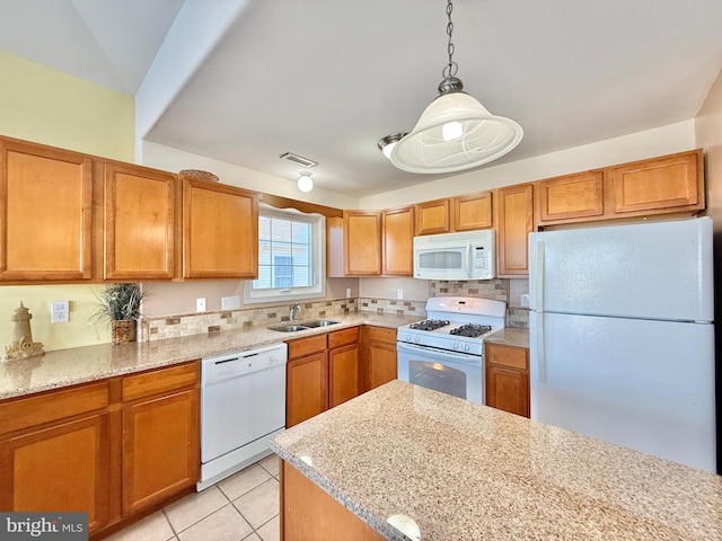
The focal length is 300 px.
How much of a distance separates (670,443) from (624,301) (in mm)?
729

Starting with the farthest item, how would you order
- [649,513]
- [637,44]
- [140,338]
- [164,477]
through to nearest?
[140,338]
[164,477]
[637,44]
[649,513]

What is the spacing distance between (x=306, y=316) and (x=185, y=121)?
2.07 metres

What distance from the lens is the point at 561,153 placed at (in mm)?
2508

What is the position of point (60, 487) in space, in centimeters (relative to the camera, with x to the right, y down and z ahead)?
(-145, 105, 144)

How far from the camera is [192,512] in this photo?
178 centimetres

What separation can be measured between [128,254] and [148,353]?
643 millimetres

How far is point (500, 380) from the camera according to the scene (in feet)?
7.23

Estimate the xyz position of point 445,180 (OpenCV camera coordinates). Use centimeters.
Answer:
(90, -97, 322)

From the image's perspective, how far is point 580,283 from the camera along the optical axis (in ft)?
5.69

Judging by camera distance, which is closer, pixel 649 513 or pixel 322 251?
pixel 649 513

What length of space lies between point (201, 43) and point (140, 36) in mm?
735

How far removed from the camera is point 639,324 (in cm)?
157

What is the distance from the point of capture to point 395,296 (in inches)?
143

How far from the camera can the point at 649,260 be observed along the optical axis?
1.55 m

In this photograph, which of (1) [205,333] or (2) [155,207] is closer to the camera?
(2) [155,207]

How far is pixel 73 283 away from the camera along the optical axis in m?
1.71

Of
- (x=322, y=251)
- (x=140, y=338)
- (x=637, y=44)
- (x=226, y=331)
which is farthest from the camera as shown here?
(x=322, y=251)

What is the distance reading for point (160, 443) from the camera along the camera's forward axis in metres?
1.75

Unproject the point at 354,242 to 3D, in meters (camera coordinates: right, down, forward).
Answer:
(-0.07, -0.31, 3.41)

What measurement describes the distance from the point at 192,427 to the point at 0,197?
1.59 m

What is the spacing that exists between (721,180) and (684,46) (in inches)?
29.1

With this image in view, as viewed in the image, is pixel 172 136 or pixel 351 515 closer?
pixel 351 515
